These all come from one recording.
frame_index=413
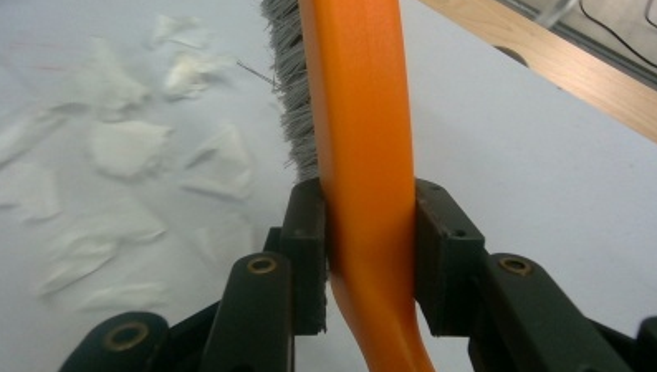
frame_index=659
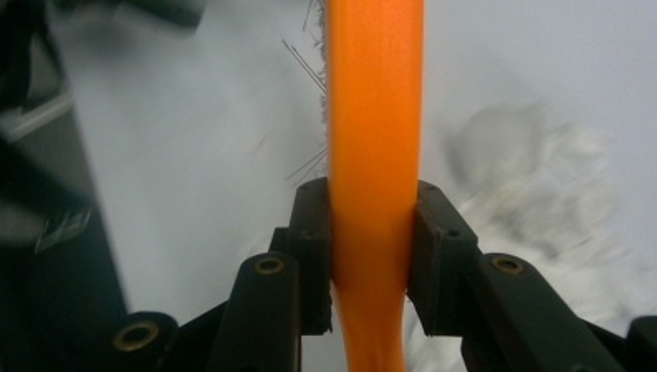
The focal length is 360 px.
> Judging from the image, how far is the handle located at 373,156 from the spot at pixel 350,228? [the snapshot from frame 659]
1.9 centimetres
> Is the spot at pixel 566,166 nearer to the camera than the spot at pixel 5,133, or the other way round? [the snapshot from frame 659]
the spot at pixel 566,166
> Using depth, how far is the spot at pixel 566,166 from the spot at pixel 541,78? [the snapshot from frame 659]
5.8 centimetres
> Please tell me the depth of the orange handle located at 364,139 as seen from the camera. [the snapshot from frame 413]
8.4 centimetres
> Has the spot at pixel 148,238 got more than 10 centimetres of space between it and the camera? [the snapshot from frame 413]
yes
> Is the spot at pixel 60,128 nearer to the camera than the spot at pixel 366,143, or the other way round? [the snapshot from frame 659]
the spot at pixel 366,143
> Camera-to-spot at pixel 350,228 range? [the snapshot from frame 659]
8.8 centimetres
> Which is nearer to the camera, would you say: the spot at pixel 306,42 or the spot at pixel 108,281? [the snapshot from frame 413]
the spot at pixel 306,42
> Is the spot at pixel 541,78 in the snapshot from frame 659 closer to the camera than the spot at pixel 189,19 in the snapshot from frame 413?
yes
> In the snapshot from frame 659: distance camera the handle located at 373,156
8.4 centimetres
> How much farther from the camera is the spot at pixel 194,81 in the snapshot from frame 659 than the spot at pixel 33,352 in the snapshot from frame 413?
8.6 centimetres
